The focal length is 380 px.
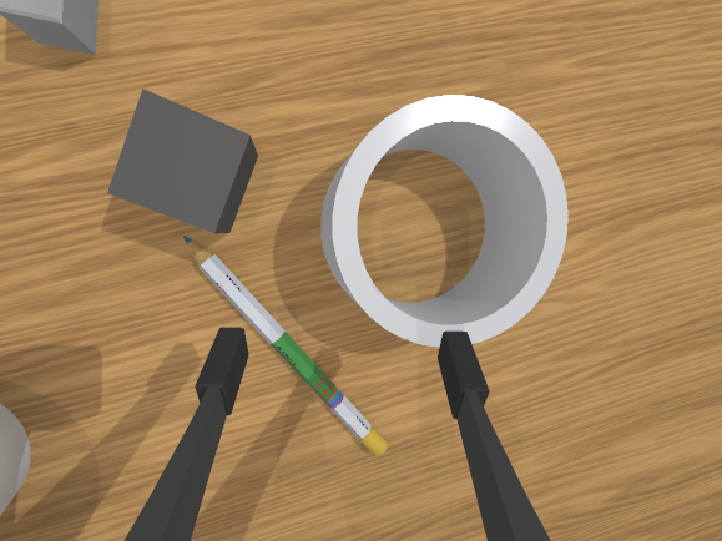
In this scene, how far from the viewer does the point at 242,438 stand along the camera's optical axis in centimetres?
18.5

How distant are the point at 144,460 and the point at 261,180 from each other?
146 mm

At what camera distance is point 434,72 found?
7.30 inches

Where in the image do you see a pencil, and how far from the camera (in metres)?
[287,348], 0.176 metres

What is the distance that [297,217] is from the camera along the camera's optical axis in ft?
0.589

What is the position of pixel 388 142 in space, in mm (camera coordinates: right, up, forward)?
(10, 45, 136)

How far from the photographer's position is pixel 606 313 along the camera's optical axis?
0.218m

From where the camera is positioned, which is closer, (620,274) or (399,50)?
(399,50)

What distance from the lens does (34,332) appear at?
6.40 inches

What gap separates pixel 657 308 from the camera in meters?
0.224

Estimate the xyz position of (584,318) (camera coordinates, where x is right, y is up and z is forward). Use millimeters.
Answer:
(125, -27, 215)

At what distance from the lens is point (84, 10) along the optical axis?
0.146m

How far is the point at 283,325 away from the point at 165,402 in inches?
2.63

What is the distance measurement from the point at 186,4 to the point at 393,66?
3.67 inches

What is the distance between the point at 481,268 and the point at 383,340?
6.1cm

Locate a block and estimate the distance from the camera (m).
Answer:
(183, 165), 0.133 m

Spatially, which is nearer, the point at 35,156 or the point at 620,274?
the point at 35,156

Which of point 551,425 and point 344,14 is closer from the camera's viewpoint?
point 344,14

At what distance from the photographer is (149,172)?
0.431 feet
